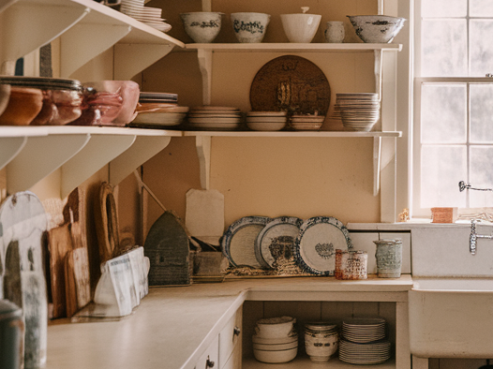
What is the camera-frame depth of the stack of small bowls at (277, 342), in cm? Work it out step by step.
Edges: (274, 317), (274, 363)
Real size across the line of sight ≈ 21.2 cm
Apparent size = 363 - 317 = 46 px
Focal length ≈ 900 px
Depth = focal length · real size / apparent size = 900 · 21.2 / 46 = 414.8 cm
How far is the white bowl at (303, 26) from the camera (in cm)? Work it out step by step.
Edges: (280, 18), (321, 18)
Real size across the line of sight ≈ 18.8 cm
Apparent size = 321 - 280 = 41 px
Depth = focal length · real size / apparent size = 900 · 18.8 / 41 = 412.7 cm
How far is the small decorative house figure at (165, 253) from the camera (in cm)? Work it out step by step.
Edges: (165, 211), (170, 285)
Real size across the line of sight ≈ 33.4 cm
Apparent size = √((170 - 165)² + (285 - 211)²) = 74 px
Depth = focal length · real size / apparent size = 900 · 33.4 / 74 = 406.2 cm
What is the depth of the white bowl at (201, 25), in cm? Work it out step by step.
Edges: (180, 18), (222, 18)
Real size across the line of sight ≈ 19.3 cm
Apparent size = 222 - 180 = 42 px
Depth = focal length · real size / apparent size = 900 · 19.3 / 42 = 413.6 cm
